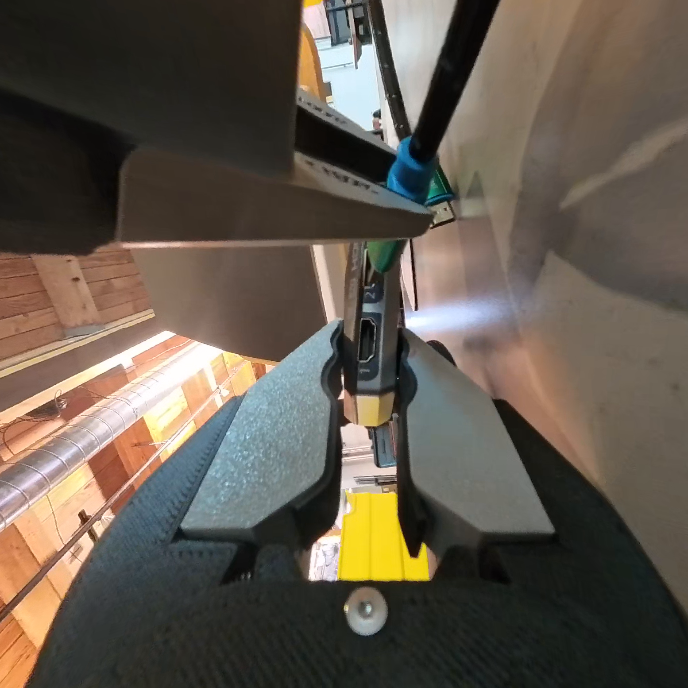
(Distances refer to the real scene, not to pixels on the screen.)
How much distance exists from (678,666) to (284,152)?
9.2 centimetres

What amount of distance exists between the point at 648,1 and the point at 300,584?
9.2 cm

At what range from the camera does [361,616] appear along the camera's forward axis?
51 mm

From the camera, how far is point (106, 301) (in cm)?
370.5

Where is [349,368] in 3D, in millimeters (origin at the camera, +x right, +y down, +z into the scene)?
(3, 9, 120)

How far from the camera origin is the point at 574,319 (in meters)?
0.07

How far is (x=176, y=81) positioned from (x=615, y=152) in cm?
6.3

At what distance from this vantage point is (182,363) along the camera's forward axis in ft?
10.94

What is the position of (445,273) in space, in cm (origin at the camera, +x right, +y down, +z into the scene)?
(6.3, -4.2, 21.5)

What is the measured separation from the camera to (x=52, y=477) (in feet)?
6.51

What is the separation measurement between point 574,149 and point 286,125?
5.2 cm

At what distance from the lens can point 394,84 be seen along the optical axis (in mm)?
169

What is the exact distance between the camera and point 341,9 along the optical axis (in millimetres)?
3328

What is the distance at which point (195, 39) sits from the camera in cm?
4.6

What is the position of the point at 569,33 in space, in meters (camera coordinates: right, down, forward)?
(0.040, -0.055, 0.063)

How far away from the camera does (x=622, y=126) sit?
52 millimetres

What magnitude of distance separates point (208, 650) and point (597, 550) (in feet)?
0.20
